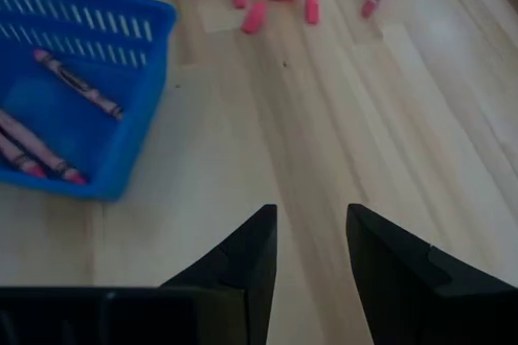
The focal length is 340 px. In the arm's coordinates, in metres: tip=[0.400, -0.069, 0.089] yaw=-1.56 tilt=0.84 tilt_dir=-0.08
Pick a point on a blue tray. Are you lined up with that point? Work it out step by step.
Blue tray: at (19, 12)
Spot straight below the gripper: (283, 266)
Gap right in the image ≈ -0.165 m
Gap up in the image ≈ 0.136 m
Image right, in the arm's axes = (cos(yaw), sin(yaw)) = (cos(-1.56), sin(-1.56)) = (0.011, -1.000)
Image up, in the arm's axes = (-sin(yaw), cos(yaw)) = (1.000, 0.011)
Move = gap right · image right + gap up · image up = -0.165 · (0.011, -1.000) + 0.136 · (1.000, 0.011) = (0.134, 0.166) m
Goal = tip + move = (0.400, -0.069) + (0.134, 0.166) = (0.534, 0.097) m
Length of the move = √(0.134² + 0.166²) = 0.213 m
Lined up (within 0.02 m)? 0.213 ≥ 0.02, so no
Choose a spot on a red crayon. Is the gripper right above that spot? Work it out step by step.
Red crayon: at (14, 129)
Spot straight below the gripper: (283, 266)
Gap right in the image ≈ -0.158 m
Gap up in the image ≈ 0.070 m
Image right, in the arm's axes = (cos(yaw), sin(yaw)) = (cos(-1.56), sin(-1.56)) = (0.011, -1.000)
Image up, in the arm's axes = (-sin(yaw), cos(yaw)) = (1.000, 0.011)
Move = gap right · image right + gap up · image up = -0.158 · (0.011, -1.000) + 0.070 · (1.000, 0.011) = (0.068, 0.159) m
Goal = tip + move = (0.400, -0.069) + (0.068, 0.159) = (0.468, 0.090) m
Length of the move = √(0.068² + 0.159²) = 0.173 m
Lined up (within 0.02 m)? 0.173 ≥ 0.02, so no
